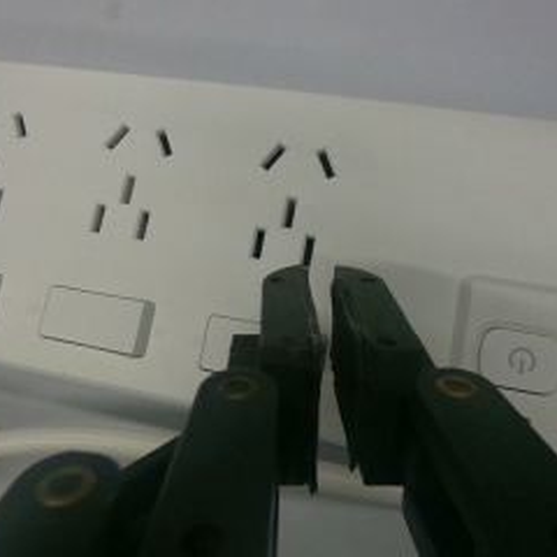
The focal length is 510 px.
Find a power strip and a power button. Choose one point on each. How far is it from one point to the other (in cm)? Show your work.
Power strip: at (68, 207), depth ≈ 13.6 cm
Power button: at (521, 358), depth ≈ 11.3 cm
Offset in the image plane ≈ 11.7 cm
Depth offset = 13.6 - 11.3 = 2.3 cm
Total distance = √(offset in the image plane² + depth offset²) = √(11.7² + 2.3²) = 11.9 cm
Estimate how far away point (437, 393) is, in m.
0.07
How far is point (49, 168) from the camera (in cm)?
13.9
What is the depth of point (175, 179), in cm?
13.4
